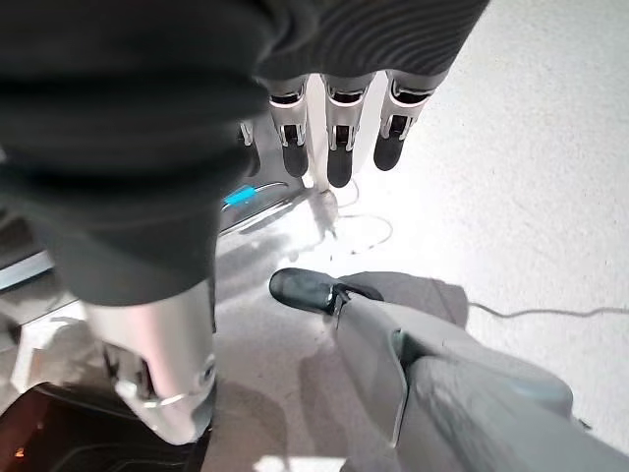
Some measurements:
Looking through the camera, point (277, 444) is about 52.5 centimetres away.
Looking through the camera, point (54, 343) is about 54.1 centimetres away.
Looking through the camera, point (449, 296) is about 53.5 centimetres away.
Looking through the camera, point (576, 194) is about 53.5 centimetres away.
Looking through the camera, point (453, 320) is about 53.1 centimetres away.
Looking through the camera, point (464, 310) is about 53.1 centimetres away.
